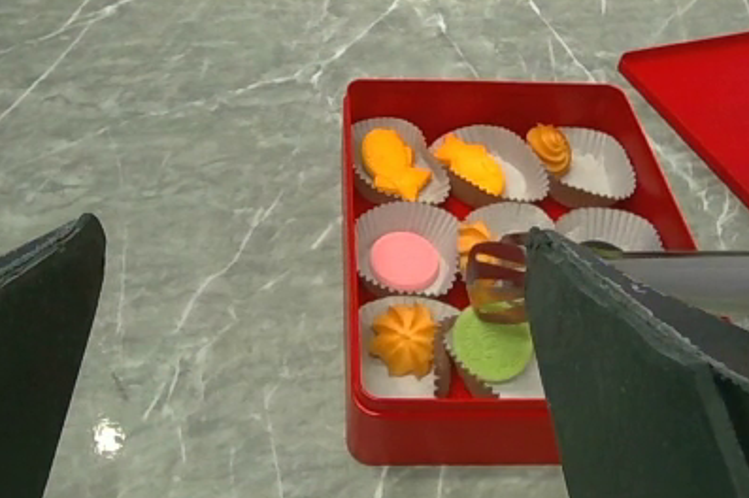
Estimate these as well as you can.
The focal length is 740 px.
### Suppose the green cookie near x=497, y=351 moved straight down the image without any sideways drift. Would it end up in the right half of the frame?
yes

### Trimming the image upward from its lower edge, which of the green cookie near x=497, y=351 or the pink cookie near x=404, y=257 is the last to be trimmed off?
the pink cookie

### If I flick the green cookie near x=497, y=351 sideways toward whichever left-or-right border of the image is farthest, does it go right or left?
left

